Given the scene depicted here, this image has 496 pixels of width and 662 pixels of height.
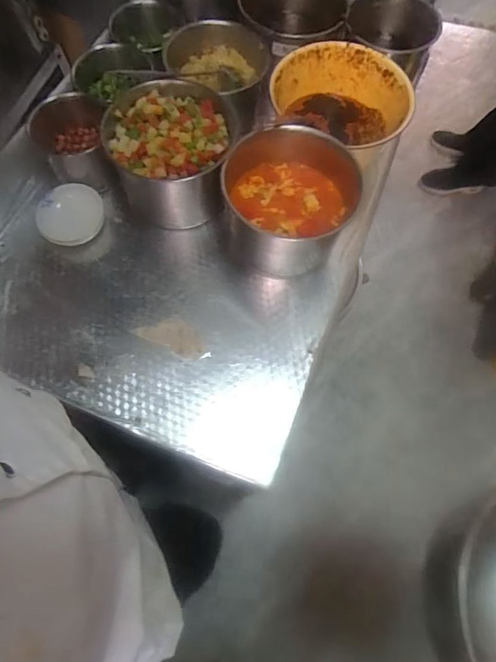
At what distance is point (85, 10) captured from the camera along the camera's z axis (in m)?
1.126

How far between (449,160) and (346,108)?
1.021 meters

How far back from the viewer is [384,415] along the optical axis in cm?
129.3

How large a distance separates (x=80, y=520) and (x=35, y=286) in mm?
376

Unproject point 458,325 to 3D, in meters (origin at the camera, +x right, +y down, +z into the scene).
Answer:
(0.664, -0.018, 1.365)

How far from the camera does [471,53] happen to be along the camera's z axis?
160.2cm

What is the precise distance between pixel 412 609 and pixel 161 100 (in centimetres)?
122.0

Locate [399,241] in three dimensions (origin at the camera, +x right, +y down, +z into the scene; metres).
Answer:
(0.512, -0.301, 1.460)

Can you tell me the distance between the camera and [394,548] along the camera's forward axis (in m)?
1.122

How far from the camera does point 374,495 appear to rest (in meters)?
1.205

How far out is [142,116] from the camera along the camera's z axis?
55.0 cm

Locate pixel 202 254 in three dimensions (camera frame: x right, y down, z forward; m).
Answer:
(-0.064, -0.106, 0.604)

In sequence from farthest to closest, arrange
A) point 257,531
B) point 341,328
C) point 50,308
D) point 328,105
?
point 341,328
point 257,531
point 328,105
point 50,308

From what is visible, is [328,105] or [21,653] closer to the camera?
[21,653]

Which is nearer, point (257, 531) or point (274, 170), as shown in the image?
point (274, 170)

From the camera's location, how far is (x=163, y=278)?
1.918 feet

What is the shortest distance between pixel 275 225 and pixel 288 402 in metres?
0.225

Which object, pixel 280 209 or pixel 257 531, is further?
pixel 257 531

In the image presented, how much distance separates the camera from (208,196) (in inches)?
22.80

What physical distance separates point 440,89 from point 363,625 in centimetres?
177.1

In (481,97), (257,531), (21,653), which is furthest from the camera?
(481,97)

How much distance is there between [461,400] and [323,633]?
2.431 feet

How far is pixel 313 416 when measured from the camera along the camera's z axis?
1.284m
